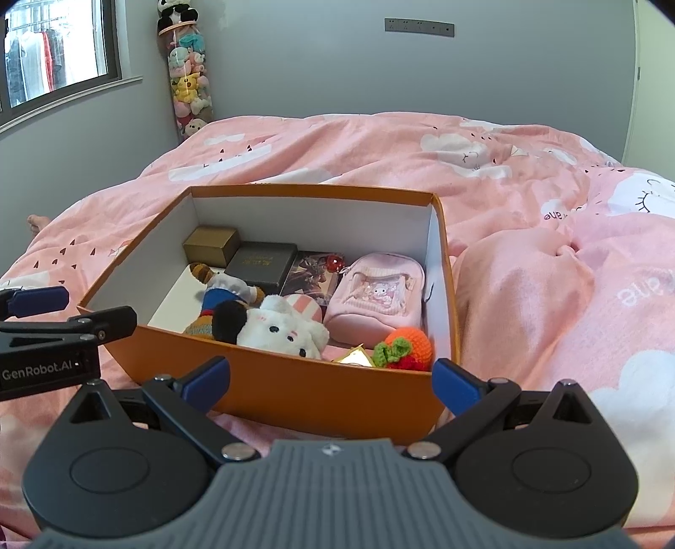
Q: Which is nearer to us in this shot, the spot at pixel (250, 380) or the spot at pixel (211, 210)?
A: It's the spot at pixel (250, 380).
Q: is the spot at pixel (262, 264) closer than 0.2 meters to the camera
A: Nope
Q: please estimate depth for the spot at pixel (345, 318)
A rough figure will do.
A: It's about 0.29 meters away.
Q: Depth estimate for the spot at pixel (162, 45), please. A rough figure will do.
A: The camera is 1.55 meters from the spot at pixel (162, 45).
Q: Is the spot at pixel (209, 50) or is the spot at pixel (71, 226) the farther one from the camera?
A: That would be the spot at pixel (209, 50).
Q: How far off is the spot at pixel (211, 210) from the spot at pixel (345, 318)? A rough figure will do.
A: About 0.22 meters, straight-line.
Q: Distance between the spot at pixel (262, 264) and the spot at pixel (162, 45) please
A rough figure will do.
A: Estimated: 2.44 meters.
